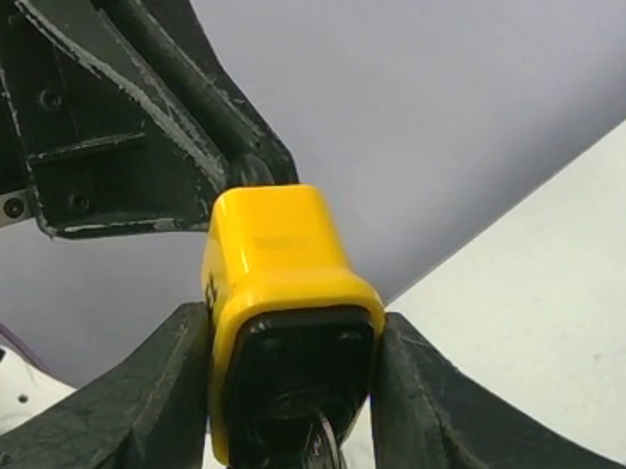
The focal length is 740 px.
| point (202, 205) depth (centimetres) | 17.5 |
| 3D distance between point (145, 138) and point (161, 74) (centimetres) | 1.7 |
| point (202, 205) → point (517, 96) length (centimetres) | 66.3 |
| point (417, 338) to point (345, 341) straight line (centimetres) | 1.2 |
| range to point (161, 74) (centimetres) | 18.8 |
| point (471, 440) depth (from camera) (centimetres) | 8.0 |
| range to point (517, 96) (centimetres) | 77.8 |
